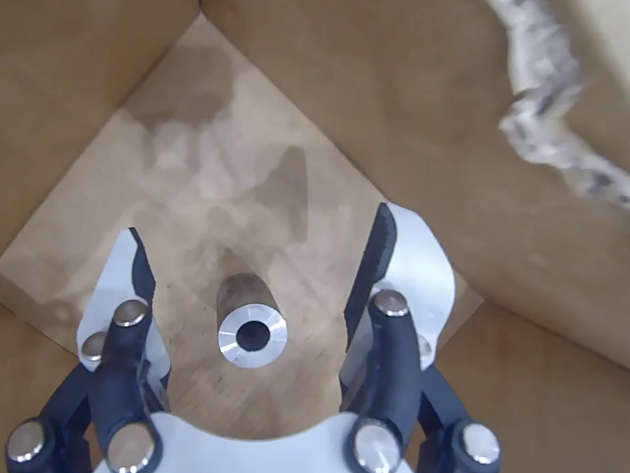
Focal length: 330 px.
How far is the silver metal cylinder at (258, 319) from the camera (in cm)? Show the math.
Real size ≈ 3.5 cm
Opposite edges: (217, 321), (283, 319)
Size in pixels = sqrt((283 - 217)^2 + (321 - 319)^2) = 66 px
Distance = focal length * real size / size in pixels = 330 * 3.5 / 66 = 17.5 cm
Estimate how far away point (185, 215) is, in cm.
20.9
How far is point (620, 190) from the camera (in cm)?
8.2
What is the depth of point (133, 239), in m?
0.104
